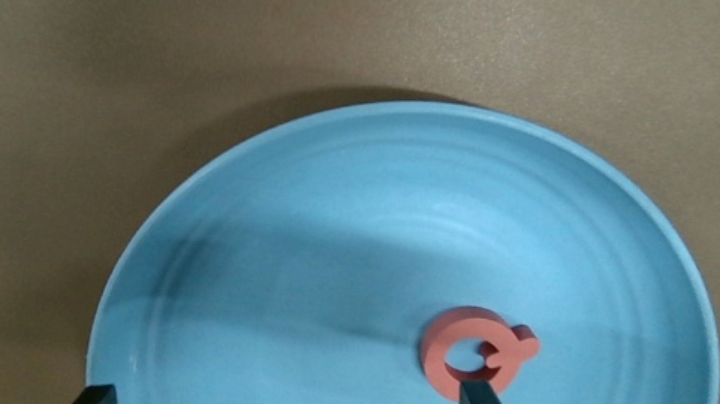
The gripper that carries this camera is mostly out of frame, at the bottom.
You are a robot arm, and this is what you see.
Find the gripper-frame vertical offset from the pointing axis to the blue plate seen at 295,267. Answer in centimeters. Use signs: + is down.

-2.8

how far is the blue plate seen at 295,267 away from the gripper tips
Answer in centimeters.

4.0

